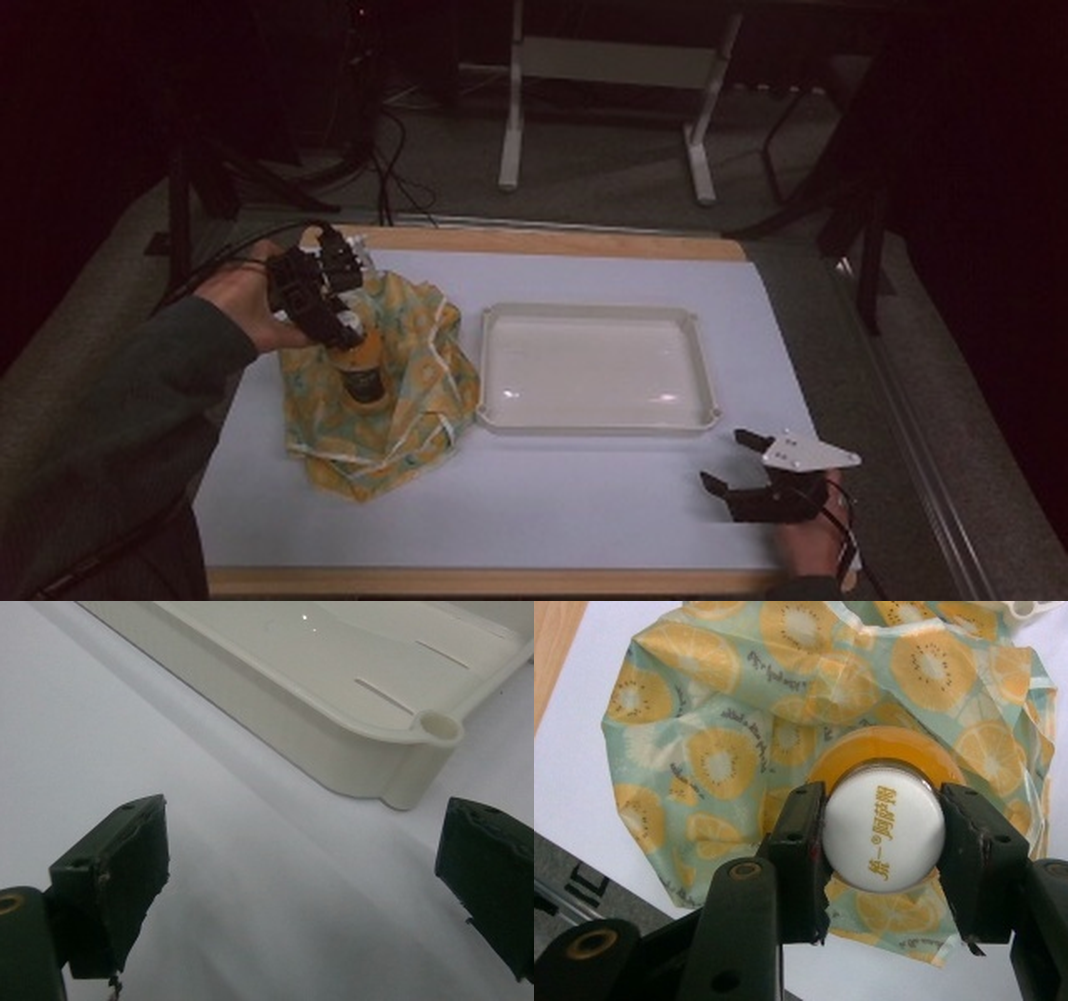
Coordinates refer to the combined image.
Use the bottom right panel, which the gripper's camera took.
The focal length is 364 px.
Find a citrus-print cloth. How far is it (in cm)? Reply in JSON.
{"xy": [729, 727], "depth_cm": 22.3}
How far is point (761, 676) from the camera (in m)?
0.203
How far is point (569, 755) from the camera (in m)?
0.322
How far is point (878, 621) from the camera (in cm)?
20.8
